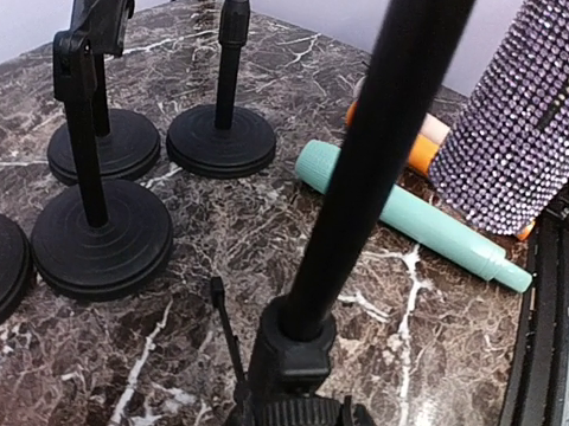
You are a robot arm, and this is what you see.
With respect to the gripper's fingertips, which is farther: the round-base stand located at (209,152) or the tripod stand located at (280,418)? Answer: the round-base stand
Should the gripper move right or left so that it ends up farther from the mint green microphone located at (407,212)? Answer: left
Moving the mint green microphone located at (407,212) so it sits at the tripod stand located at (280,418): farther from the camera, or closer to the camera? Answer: closer
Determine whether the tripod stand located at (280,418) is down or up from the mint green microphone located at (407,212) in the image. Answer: down
